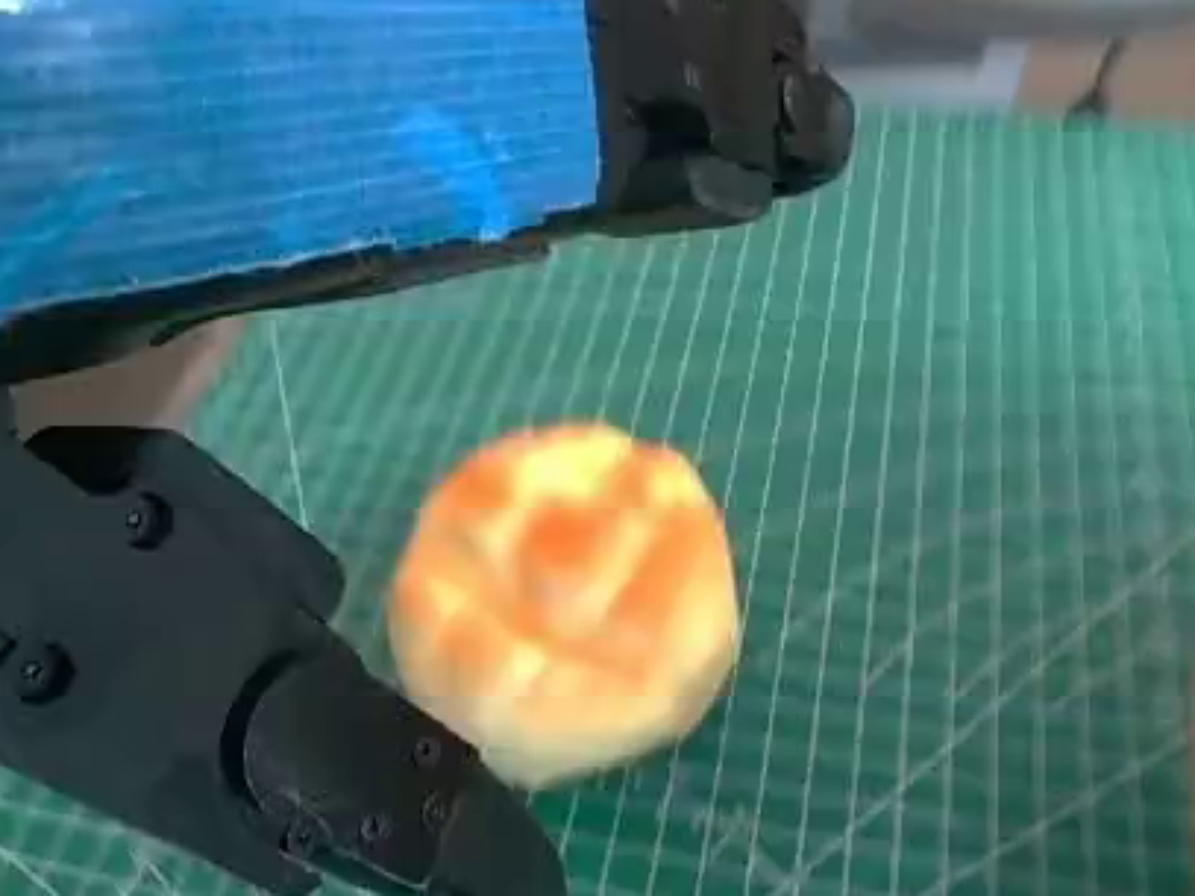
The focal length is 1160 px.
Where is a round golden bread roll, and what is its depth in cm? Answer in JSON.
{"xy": [565, 597], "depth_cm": 23.0}
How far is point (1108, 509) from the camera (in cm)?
29.5
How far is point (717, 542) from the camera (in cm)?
25.1
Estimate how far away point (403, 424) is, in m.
0.327
